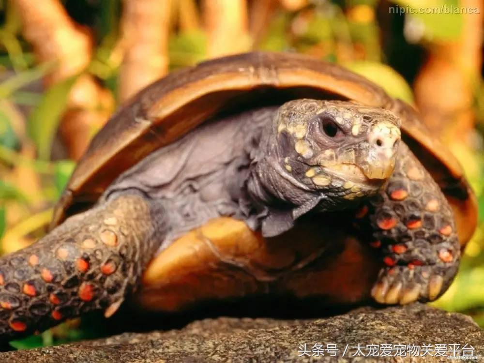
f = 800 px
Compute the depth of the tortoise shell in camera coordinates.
The depth is 15.3 inches.
